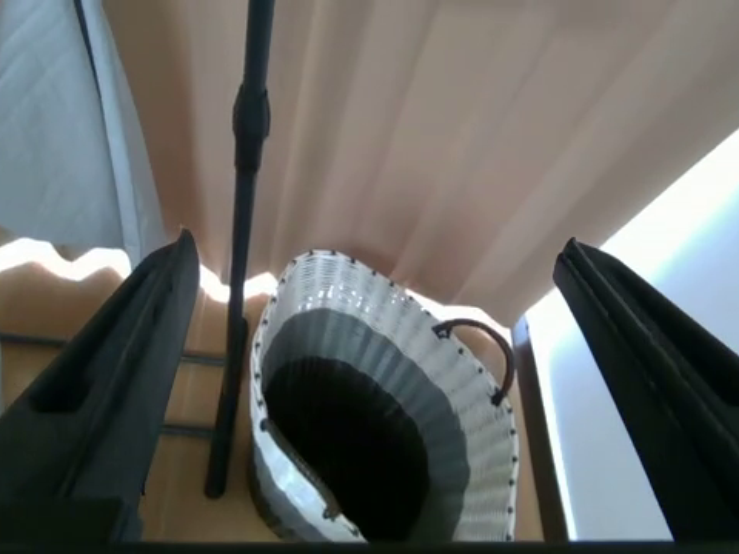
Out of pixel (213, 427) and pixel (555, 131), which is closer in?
pixel (555, 131)
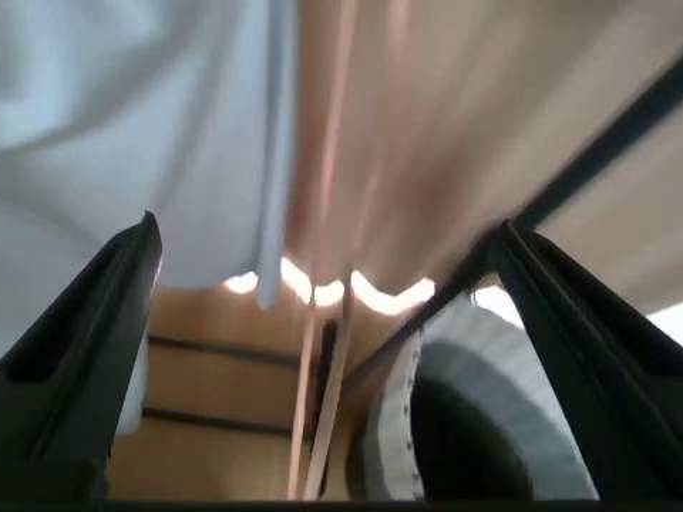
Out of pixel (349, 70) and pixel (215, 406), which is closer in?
pixel (349, 70)
